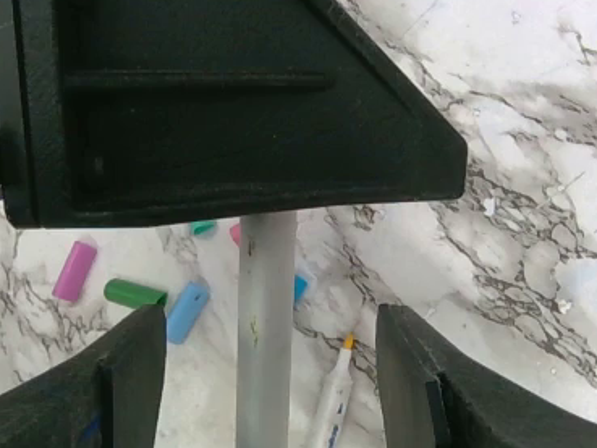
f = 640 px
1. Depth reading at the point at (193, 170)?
11.6cm.
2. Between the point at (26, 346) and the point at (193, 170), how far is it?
26.2cm.
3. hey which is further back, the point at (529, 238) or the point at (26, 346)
The point at (26, 346).
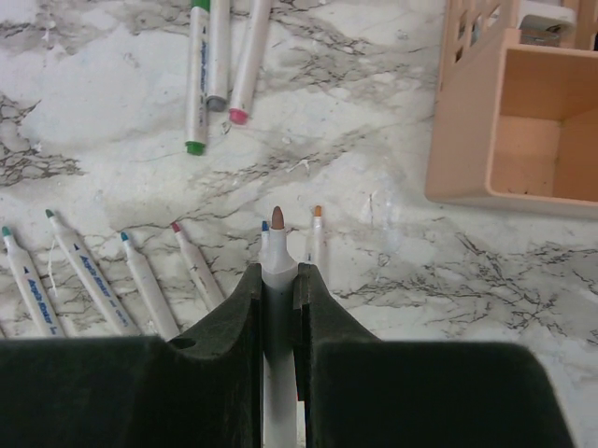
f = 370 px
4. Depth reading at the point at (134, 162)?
24.8cm.
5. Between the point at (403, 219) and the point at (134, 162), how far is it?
18.5cm.
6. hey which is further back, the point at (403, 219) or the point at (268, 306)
The point at (403, 219).
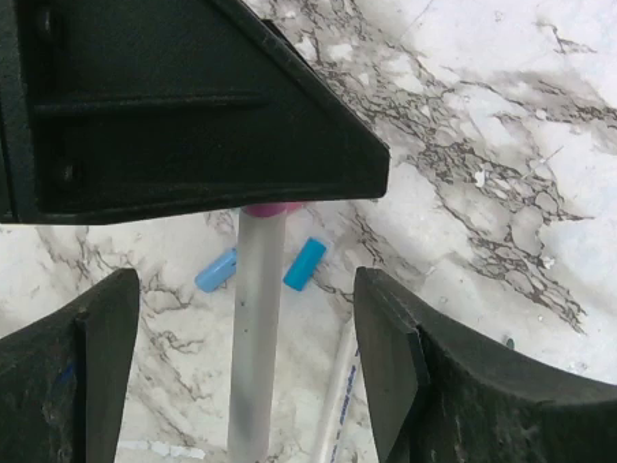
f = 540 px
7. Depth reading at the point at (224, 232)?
33.0cm.
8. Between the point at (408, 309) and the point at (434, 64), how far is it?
23.5cm.
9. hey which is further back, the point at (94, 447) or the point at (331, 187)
The point at (331, 187).
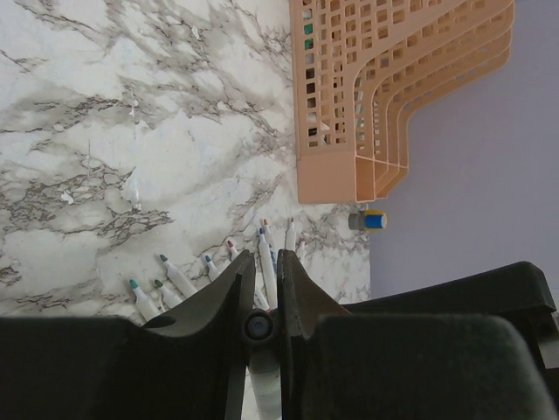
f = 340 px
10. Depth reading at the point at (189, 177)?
32.6cm.
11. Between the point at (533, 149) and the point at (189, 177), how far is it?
63.5cm.
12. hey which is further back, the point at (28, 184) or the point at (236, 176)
The point at (236, 176).
